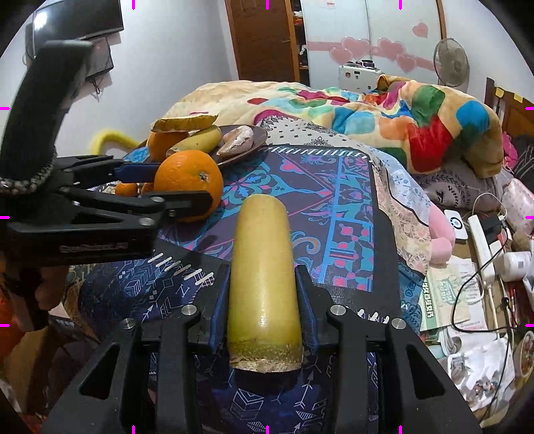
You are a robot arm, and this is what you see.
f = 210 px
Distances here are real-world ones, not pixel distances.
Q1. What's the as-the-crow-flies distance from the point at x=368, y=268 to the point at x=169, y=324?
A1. About 4.8 inches

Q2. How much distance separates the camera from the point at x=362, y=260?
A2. About 5.0 inches

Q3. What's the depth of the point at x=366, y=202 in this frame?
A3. About 6.6 inches

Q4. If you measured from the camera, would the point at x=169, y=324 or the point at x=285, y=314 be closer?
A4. The point at x=169, y=324

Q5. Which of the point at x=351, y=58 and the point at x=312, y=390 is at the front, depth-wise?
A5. The point at x=312, y=390

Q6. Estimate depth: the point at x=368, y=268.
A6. About 4.8 inches

